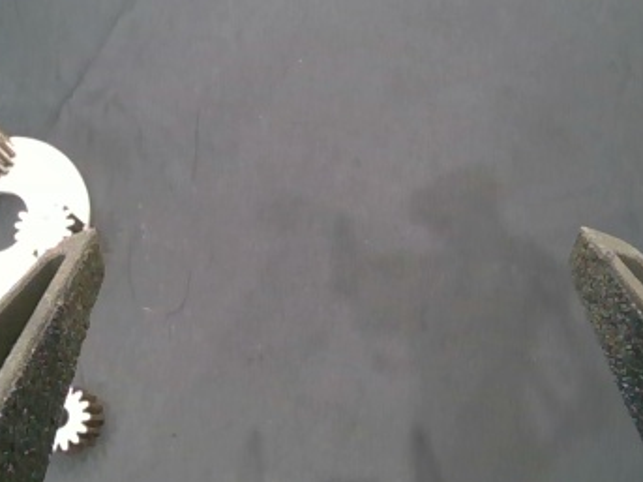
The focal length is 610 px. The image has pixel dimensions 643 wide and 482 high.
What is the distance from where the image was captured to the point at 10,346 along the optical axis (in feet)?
0.30

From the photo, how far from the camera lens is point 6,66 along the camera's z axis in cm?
49.4

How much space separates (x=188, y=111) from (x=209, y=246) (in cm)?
11.3

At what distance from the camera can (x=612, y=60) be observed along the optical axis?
47.8cm

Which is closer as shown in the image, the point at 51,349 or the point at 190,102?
the point at 51,349

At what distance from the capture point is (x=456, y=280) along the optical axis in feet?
1.39

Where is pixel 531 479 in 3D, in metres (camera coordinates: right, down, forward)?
(0.130, 0.149, 0.380)

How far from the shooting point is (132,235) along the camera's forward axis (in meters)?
0.44

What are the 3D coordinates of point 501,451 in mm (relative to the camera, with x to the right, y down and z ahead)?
(113, 133, 386)

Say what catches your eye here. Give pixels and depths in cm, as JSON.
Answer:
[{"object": "smaller gear", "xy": [77, 421], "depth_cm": 37.2}]

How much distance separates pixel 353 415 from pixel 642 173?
26.5 centimetres

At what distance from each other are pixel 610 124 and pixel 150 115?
1.125 feet

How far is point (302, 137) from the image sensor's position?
463 millimetres

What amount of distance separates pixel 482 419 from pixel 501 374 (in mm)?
32

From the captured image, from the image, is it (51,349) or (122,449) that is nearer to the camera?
(51,349)

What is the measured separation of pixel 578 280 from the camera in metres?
0.13

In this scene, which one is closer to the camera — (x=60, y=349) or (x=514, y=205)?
(x=60, y=349)

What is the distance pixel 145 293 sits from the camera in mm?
426
